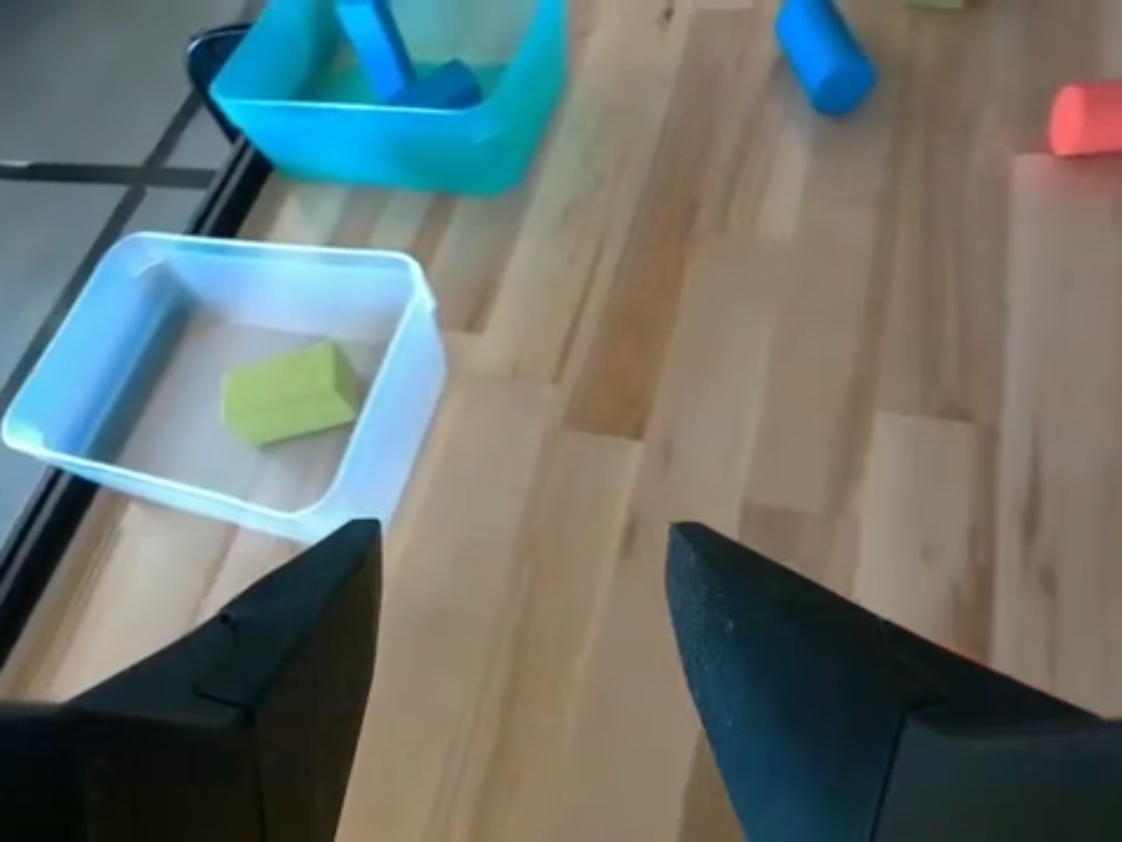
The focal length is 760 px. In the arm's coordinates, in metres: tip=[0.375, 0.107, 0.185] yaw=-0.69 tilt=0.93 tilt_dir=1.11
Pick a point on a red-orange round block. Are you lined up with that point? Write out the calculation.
Red-orange round block: pixel (1113, 115)
Going straight down, the gripper lands at: (660, 756)
Offset right in the image ≈ 0.225 m
Offset up in the image ≈ 0.238 m
Image right, in the arm's axes = (cos(yaw), sin(yaw)) = (cos(-0.69), sin(-0.69)) = (0.771, -0.637)
Image up, in the arm's axes = (-sin(yaw), cos(yaw)) = (0.637, 0.771)
Move = offset right × image right + offset up × image up = 0.225 × (0.771, -0.637) + 0.238 × (0.637, 0.771) = (0.325, 0.040) m
Target = tip + move = (0.375, 0.107) + (0.325, 0.040) = (0.700, 0.147) m
Length of the move = √(0.325² + 0.040²) = 0.327 m
Lined up (within 0.02 m)? 0.327 ≥ 0.02, so no
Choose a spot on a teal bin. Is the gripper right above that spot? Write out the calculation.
Teal bin: pixel (365, 127)
Going straight down, the gripper lands at: (660, 756)
Offset right in the image ≈ -0.108 m
Offset up in the image ≈ 0.310 m
Image right, in the arm's axes = (cos(yaw), sin(yaw)) = (cos(-0.69), sin(-0.69)) = (0.771, -0.637)
Image up, in the arm's axes = (-sin(yaw), cos(yaw)) = (0.637, 0.771)
Move = offset right × image right + offset up × image up = -0.108 × (0.771, -0.637) + 0.310 × (0.637, 0.771) = (0.114, 0.308) m
Target = tip + move = (0.375, 0.107) + (0.114, 0.308) = (0.489, 0.415) m
Length of the move = √(0.114² + 0.308²) = 0.328 m
Lined up (within 0.02 m)? 0.328 ≥ 0.02, so no
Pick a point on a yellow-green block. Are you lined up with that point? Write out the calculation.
Yellow-green block: pixel (288, 394)
Going straight down, the gripper lands at: (660, 756)
Offset right in the image ≈ -0.150 m
Offset up in the image ≈ 0.163 m
Image right, in the arm's axes = (cos(yaw), sin(yaw)) = (cos(-0.69), sin(-0.69)) = (0.771, -0.637)
Image up, in the arm's axes = (-sin(yaw), cos(yaw)) = (0.637, 0.771)
Move = offset right × image right + offset up × image up = -0.150 × (0.771, -0.637) + 0.163 × (0.637, 0.771) = (-0.012, 0.221) m
Target = tip + move = (0.375, 0.107) + (-0.012, 0.221) = (0.363, 0.328) m
Length of the move = √((-0.012)² + 0.221²) = 0.221 m
Lined up (within 0.02 m)? 0.221 ≥ 0.02, so no
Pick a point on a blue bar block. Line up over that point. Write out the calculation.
Blue bar block: pixel (823, 50)
Going straight down, the gripper lands at: (660, 756)
Offset right in the image ≈ 0.125 m
Offset up in the image ≈ 0.315 m
Image right, in the arm's axes = (cos(yaw), sin(yaw)) = (cos(-0.69), sin(-0.69)) = (0.771, -0.637)
Image up, in the arm's axes = (-sin(yaw), cos(yaw)) = (0.637, 0.771)
Move = offset right × image right + offset up × image up = 0.125 × (0.771, -0.637) + 0.315 × (0.637, 0.771) = (0.297, 0.163) m
Target = tip + move = (0.375, 0.107) + (0.297, 0.163) = (0.672, 0.270) m
Length of the move = √(0.297² + 0.163²) = 0.339 m
Lined up to begin with (within 0.02 m)? 0.339 ≥ 0.02, so no
